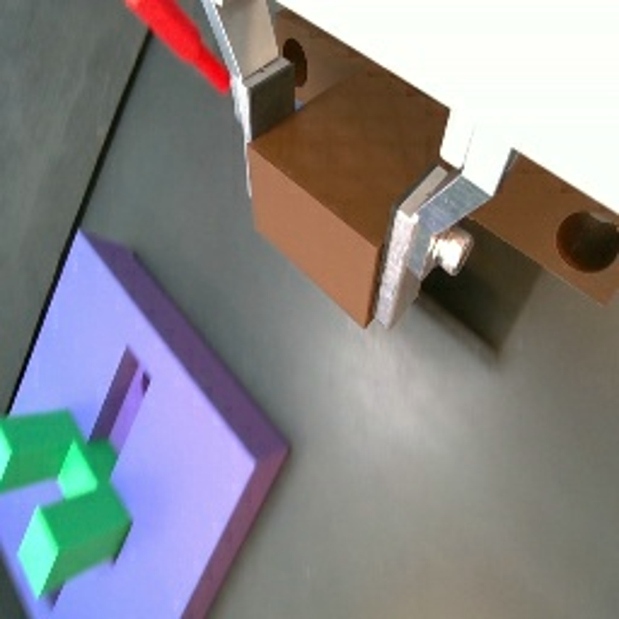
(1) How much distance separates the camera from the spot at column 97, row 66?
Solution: Approx. 378 millimeters.
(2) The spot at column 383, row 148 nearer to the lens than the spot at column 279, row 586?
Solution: Yes.
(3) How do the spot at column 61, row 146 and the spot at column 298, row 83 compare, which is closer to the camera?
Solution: The spot at column 298, row 83.
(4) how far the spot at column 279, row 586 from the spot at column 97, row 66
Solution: Approx. 402 millimeters.
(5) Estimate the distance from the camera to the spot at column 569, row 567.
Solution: Approx. 216 millimeters.
